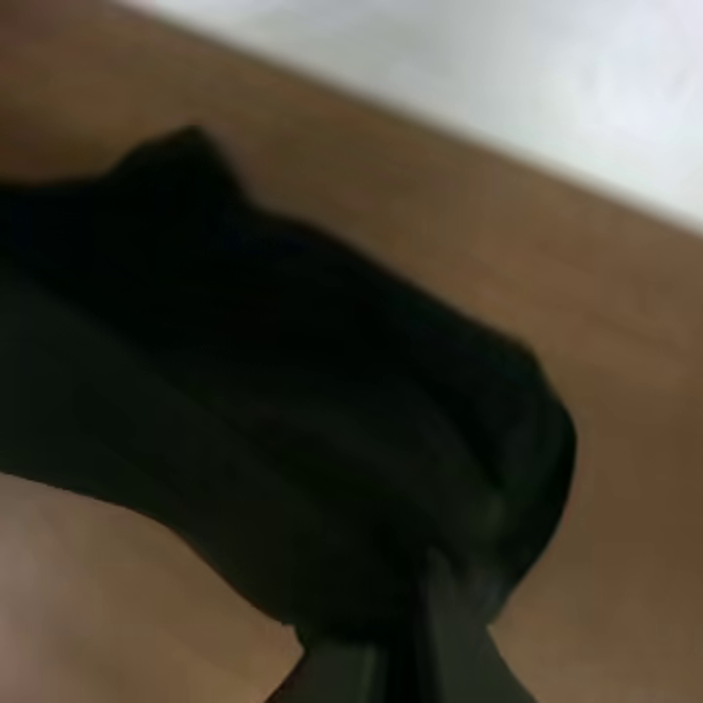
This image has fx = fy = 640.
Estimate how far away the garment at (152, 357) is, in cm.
47.3
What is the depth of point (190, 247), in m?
0.487
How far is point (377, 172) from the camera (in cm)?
51.3
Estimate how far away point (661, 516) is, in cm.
40.9
